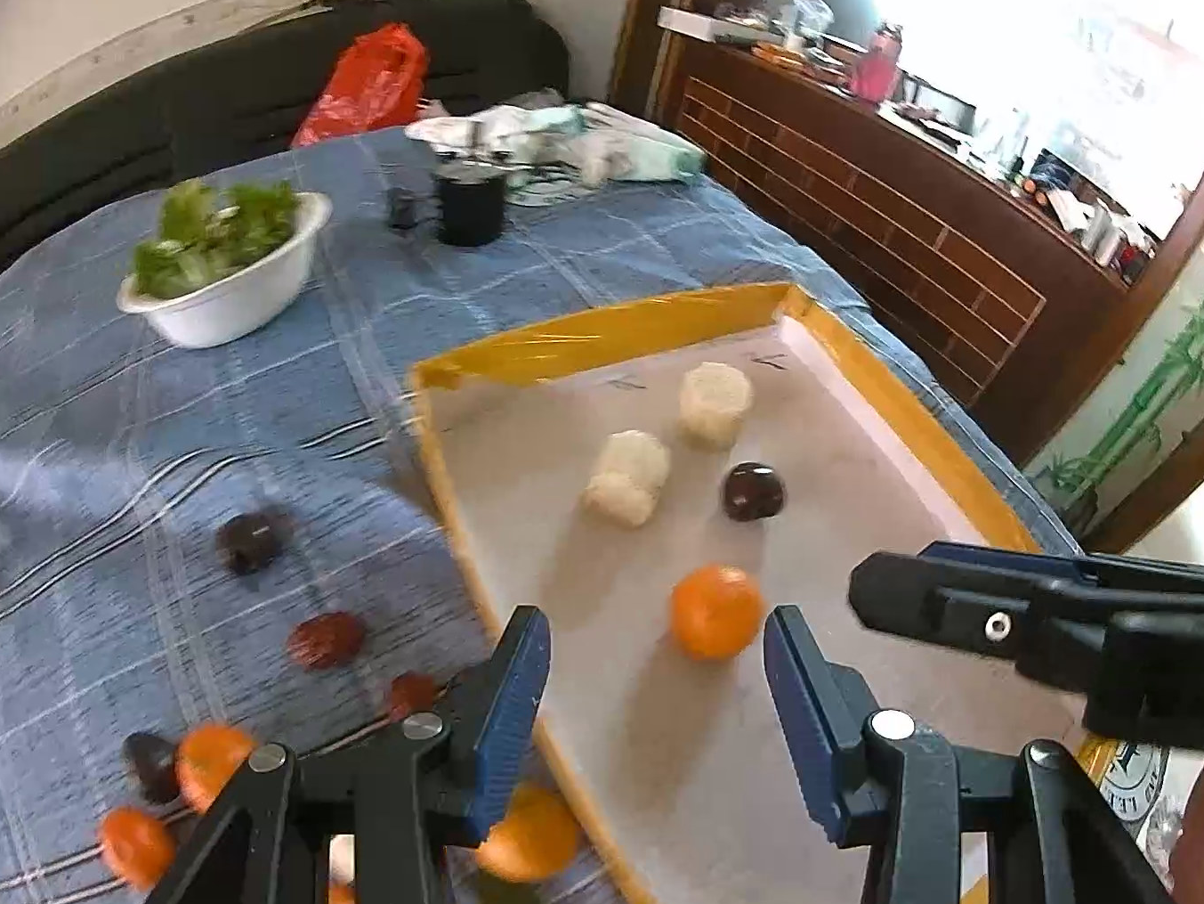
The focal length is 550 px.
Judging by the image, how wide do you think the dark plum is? about 30 mm
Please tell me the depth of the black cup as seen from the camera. about 341 mm
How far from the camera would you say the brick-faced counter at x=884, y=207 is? about 829 mm
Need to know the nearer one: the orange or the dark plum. the orange
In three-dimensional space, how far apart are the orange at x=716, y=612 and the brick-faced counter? about 906 mm
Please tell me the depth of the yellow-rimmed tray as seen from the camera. about 272 mm
